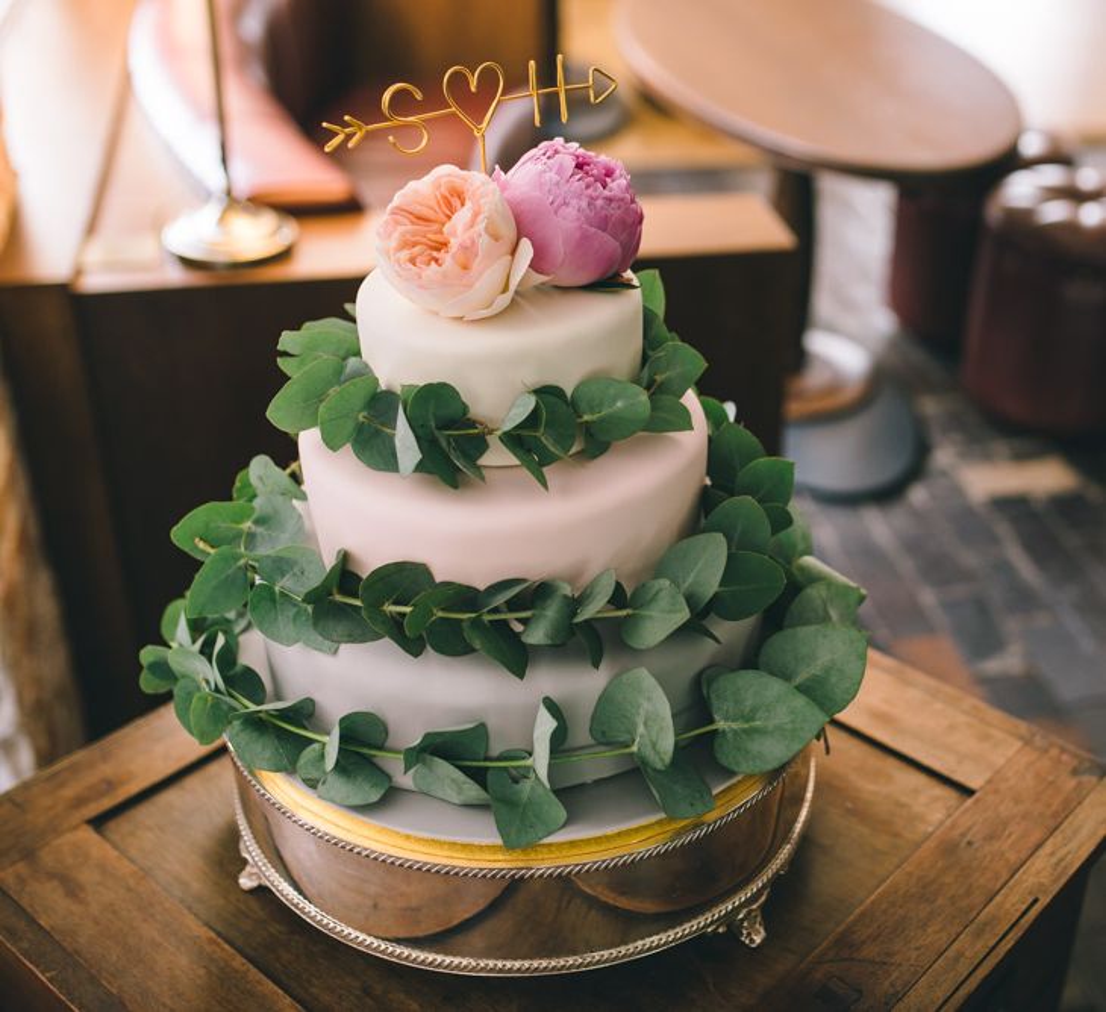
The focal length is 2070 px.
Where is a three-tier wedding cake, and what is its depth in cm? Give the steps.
Pixel: (505, 547)
Edge pixels: (499, 171), (511, 862)
Size in the image = √((511 - 499)² + (862 - 171)²) = 691 px
Actual size ≈ 40.0 cm
Distance = focal length · actual size / size in the image = 2070 · 40.0 / 691 = 119.8 cm
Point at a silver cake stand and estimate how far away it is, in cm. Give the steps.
Pixel: (526, 885)
Edge pixels: (240, 885), (785, 867)
Size in the image = √((785 - 240)² + (885 - 867)²) = 545 px
Actual size ≈ 32.2 cm
Distance = focal length · actual size / size in the image = 2070 · 32.2 / 545 = 122.3 cm
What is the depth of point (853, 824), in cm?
139.2
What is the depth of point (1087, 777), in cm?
140.3
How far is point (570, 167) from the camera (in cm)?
116.5
